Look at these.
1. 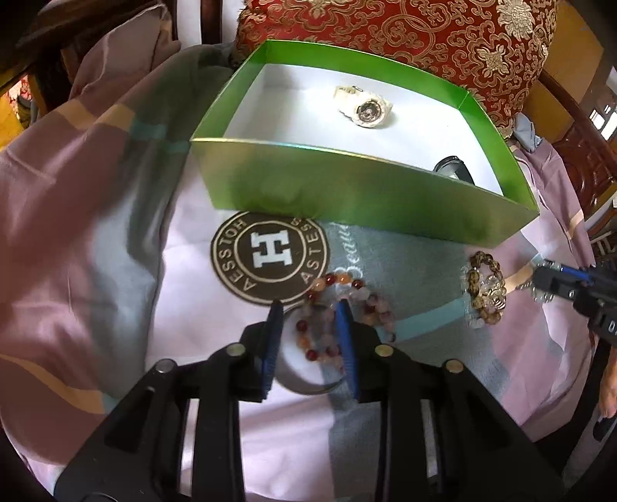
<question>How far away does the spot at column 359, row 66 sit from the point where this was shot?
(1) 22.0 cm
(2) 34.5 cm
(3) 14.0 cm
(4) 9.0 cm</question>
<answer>(1)</answer>
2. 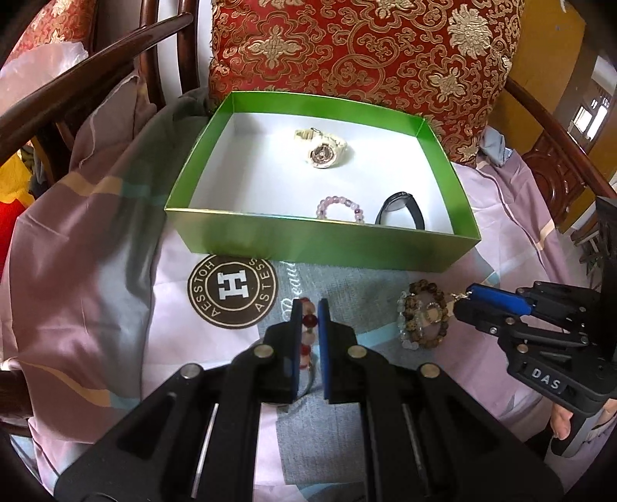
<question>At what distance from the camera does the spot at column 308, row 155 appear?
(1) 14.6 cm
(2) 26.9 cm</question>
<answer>(2)</answer>
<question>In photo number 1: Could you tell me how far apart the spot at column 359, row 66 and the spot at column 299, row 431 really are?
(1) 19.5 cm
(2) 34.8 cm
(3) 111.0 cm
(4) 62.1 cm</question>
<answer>(2)</answer>
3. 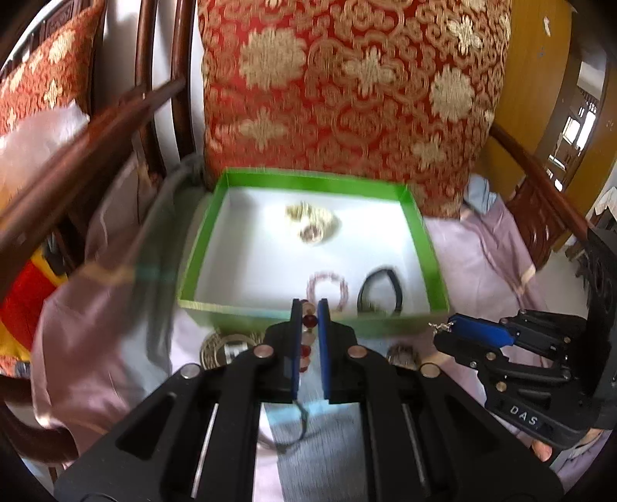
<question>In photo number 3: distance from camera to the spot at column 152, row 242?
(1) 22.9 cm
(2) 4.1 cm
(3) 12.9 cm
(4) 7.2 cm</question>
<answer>(1)</answer>
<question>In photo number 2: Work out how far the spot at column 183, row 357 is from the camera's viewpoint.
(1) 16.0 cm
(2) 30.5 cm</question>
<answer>(1)</answer>
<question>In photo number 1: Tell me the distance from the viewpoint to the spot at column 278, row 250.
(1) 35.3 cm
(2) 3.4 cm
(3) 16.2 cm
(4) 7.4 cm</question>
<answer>(3)</answer>
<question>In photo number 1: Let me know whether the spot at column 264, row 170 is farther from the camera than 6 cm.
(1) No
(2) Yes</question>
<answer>(2)</answer>
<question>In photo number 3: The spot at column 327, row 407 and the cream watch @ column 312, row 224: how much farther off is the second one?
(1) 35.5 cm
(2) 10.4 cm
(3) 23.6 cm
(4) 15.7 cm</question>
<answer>(2)</answer>
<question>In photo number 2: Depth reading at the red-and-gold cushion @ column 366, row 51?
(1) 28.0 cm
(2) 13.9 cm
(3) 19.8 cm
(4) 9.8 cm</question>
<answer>(3)</answer>
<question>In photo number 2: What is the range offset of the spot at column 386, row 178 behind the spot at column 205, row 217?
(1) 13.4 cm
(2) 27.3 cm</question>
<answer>(1)</answer>
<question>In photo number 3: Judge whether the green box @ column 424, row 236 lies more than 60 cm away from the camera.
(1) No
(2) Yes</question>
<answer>(1)</answer>
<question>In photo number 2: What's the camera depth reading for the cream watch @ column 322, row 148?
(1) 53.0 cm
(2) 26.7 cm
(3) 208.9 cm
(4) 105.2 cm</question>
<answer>(2)</answer>
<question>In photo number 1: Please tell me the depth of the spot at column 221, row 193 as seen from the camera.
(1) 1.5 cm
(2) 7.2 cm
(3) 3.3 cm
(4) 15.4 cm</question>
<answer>(4)</answer>
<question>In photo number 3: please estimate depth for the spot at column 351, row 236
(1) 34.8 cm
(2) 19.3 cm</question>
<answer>(1)</answer>
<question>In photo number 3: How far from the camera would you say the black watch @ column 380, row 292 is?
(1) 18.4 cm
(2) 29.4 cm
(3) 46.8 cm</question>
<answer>(2)</answer>
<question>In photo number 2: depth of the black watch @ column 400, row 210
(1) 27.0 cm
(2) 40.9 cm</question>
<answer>(1)</answer>
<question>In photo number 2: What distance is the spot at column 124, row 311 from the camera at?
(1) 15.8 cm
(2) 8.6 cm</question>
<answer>(1)</answer>
